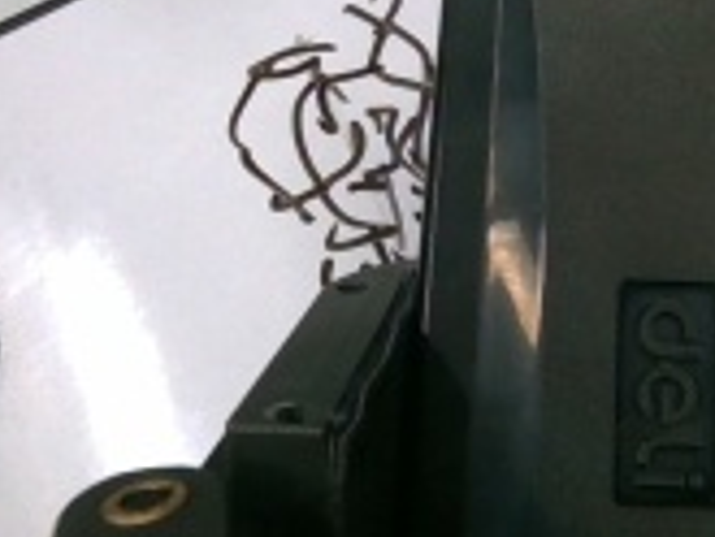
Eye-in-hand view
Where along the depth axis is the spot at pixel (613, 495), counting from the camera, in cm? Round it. roughly 7 centimeters
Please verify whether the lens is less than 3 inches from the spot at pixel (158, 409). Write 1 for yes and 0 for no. 0
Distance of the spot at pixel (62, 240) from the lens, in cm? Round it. roughly 19 centimeters
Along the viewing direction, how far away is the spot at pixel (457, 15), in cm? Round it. roughly 9 centimeters
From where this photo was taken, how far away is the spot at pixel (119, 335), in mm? roughly 184 millimeters
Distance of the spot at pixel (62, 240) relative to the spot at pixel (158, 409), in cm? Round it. roughly 4 centimeters
